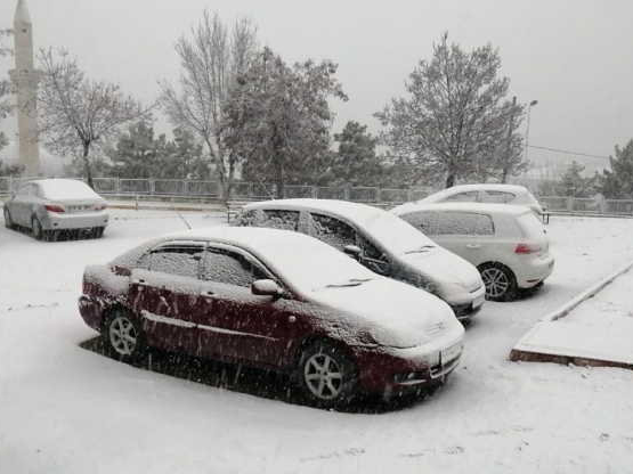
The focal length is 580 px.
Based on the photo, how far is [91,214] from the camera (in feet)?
48.6

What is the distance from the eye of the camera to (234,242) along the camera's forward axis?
19.1 feet

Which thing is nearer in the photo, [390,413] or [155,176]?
[390,413]

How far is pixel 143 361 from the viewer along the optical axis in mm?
6212

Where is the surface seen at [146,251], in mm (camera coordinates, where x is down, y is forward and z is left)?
(157, 6330, 1863)

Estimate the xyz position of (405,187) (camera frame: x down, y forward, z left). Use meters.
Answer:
(-3.21, 37.75, -5.75)

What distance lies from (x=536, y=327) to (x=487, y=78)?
25.4 meters

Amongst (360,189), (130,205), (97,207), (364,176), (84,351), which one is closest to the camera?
(84,351)

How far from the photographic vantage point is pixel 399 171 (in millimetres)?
31444

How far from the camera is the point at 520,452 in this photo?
4.07 m

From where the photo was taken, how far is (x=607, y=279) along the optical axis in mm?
9680

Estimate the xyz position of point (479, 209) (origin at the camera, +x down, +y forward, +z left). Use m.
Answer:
(-0.46, 9.64, -2.68)

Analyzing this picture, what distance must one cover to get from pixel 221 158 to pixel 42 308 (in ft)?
76.5

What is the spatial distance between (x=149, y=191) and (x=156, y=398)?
90.9ft

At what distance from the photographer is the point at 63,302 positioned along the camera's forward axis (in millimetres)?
8711

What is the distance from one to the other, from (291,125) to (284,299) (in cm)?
1974

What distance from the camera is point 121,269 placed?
639cm

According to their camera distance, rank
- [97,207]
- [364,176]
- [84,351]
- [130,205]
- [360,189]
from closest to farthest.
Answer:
[84,351]
[97,207]
[130,205]
[360,189]
[364,176]

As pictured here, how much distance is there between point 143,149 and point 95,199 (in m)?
28.1

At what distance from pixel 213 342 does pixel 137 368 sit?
107 centimetres

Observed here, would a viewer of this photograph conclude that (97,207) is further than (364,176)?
No

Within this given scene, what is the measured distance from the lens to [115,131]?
28.1 m

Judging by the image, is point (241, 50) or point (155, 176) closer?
point (241, 50)
